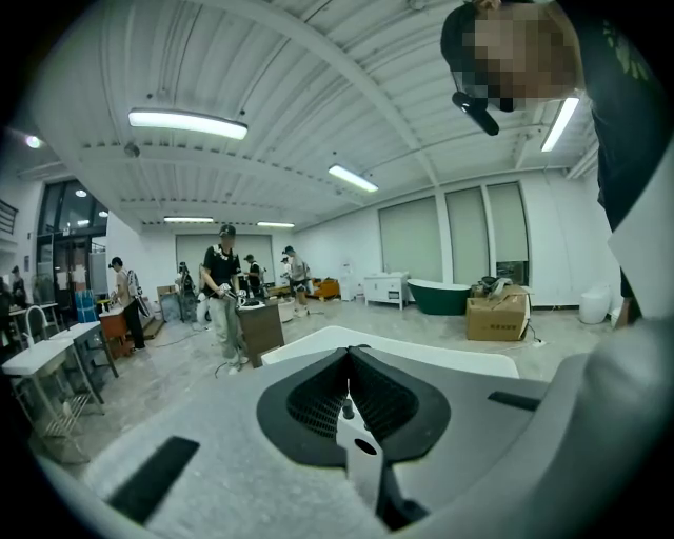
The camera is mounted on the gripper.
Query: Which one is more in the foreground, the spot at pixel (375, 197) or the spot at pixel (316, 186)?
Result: spot at pixel (316, 186)
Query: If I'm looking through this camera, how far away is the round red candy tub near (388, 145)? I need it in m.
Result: Not found
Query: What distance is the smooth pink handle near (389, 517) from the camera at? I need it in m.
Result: Not visible
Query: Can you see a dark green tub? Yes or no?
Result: Yes
